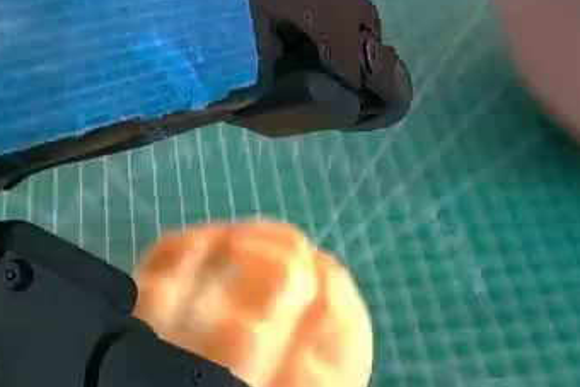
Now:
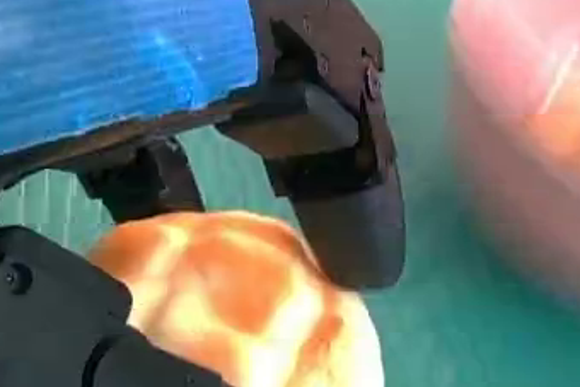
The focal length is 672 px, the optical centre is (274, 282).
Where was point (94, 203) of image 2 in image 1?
hidden
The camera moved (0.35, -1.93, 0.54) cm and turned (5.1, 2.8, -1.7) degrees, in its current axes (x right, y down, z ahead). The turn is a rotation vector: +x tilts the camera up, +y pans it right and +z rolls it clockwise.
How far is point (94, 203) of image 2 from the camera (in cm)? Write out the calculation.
In image 1: hidden, so can't triangulate
Depth by eye ≈ 27.4 cm
